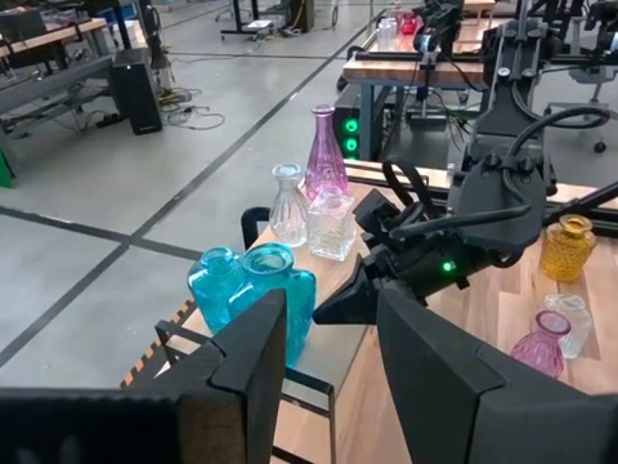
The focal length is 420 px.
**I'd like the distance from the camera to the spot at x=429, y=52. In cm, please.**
Around 160.8 cm

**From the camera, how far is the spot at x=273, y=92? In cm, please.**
Around 416.5 cm

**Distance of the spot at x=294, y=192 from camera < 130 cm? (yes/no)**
Yes

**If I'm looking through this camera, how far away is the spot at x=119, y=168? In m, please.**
Around 3.033 m

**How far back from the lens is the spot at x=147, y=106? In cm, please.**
Around 344.6 cm

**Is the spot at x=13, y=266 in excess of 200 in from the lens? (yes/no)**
No

